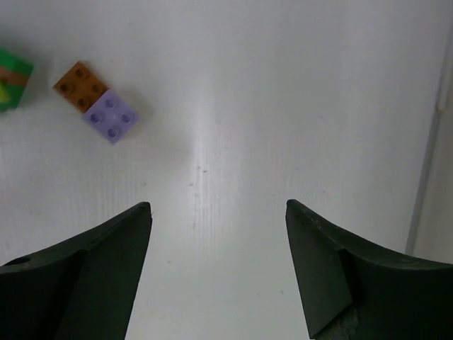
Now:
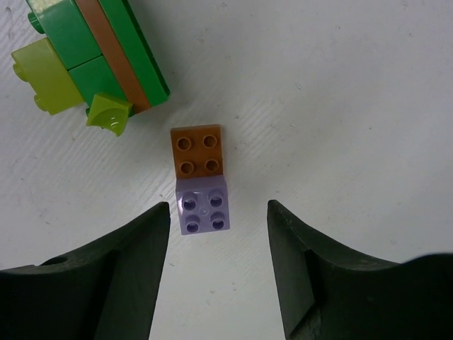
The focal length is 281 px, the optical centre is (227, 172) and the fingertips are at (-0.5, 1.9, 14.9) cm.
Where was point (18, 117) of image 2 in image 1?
out of view
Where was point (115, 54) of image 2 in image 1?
out of view
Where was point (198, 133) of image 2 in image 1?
[69, 75]
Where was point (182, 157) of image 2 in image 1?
[74, 97]
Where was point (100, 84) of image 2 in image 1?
out of view
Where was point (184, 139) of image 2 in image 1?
[64, 84]
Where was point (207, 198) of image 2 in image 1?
[108, 108]
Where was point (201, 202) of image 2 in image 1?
[106, 113]
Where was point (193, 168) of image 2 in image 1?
[88, 99]
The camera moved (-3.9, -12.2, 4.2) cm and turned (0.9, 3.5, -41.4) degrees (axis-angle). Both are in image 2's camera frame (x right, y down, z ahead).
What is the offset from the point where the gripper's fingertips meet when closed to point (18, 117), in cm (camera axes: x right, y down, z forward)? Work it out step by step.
Match in image 1: out of view, so can't triangulate
Estimated depth ≈ 16.9 cm
Right of the camera ≈ -12.8 cm
Down from the camera ≈ -3.3 cm
Offset = (right, down, depth) - fingertips = (-12.8, -3.3, 16.9) - (-0.5, 1.9, 14.9) = (-12.3, -5.2, 2.0) cm
Is that point where the fingertips would close? no
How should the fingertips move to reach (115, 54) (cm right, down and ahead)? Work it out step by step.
Match in image 1: out of view, so can't triangulate
Estimated depth ≈ 13.6 cm
Right of the camera = (x - centre x) · depth / focal length = (115 - 227) · 13.6 / 281 = -5.4 cm
Down from the camera = (y - centre y) · depth / focal length = (54 - 172) · 13.6 / 281 = -5.7 cm
Offset = (right, down, depth) - fingertips = (-5.4, -5.7, 13.6) - (-0.5, 1.9, 14.9) = (-4.9, -7.6, -1.3) cm
Is that point where the fingertips would close? no
